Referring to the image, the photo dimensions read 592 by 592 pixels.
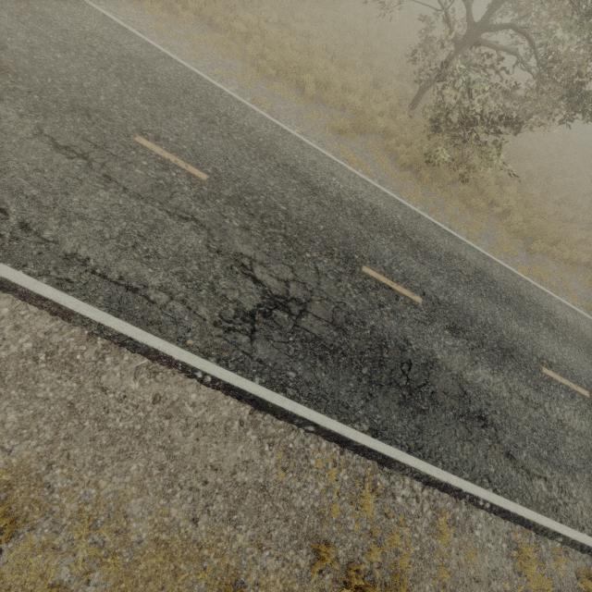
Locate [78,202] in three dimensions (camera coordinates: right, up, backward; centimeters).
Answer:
(-381, 164, -518)

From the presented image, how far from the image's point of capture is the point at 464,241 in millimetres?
9750

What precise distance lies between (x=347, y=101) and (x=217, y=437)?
473 inches

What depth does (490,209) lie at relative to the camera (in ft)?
39.5

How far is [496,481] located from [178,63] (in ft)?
41.6

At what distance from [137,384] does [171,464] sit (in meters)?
1.27

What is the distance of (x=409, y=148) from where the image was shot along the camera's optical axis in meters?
11.1

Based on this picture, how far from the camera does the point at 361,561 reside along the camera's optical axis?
4594mm

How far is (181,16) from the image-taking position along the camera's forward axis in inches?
372

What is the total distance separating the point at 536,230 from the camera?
39.8ft

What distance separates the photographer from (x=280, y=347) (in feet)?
17.9

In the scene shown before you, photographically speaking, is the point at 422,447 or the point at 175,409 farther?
the point at 422,447

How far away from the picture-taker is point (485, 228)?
1091cm

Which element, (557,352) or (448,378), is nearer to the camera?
(448,378)

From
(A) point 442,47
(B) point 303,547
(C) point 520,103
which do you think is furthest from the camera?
(C) point 520,103

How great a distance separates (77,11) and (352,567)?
13251 millimetres

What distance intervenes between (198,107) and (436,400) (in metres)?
8.96

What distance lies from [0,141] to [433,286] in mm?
9507

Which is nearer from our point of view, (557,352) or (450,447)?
(450,447)

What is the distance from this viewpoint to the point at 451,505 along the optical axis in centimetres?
554

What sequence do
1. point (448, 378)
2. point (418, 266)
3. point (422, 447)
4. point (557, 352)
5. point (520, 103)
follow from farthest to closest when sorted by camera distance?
point (520, 103)
point (557, 352)
point (418, 266)
point (448, 378)
point (422, 447)

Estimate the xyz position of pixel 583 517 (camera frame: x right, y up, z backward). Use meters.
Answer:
(6.25, -4.82, -6.44)

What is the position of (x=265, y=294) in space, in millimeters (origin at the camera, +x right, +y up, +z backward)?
(-606, 27, -5793)
